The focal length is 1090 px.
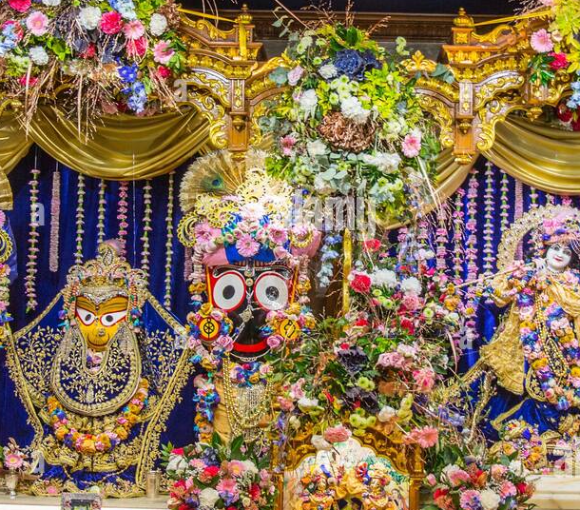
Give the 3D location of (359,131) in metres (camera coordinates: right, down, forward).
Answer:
(0.39, -0.69, 6.10)

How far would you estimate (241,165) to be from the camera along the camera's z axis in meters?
6.60

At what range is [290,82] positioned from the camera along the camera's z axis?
6199 millimetres

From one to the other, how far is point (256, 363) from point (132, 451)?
102 centimetres

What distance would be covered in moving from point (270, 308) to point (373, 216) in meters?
0.88

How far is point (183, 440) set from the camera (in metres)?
6.71

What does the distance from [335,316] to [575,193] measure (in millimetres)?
1708

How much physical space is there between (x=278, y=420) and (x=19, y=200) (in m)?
2.22

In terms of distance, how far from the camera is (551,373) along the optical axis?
6665 millimetres

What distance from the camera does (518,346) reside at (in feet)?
22.0

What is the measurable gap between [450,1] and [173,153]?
2.02 metres

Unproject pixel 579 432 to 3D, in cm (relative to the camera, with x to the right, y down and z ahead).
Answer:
(179, 109, 668)

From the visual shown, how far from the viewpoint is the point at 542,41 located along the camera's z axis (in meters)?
6.19

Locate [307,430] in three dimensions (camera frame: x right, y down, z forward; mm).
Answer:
(95, 936, 5828)

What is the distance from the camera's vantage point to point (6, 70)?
6325 mm

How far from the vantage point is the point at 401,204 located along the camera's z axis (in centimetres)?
618

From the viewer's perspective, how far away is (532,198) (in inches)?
269

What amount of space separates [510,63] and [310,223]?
1503 millimetres

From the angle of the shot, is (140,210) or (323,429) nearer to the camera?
(323,429)

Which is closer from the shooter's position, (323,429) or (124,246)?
(323,429)
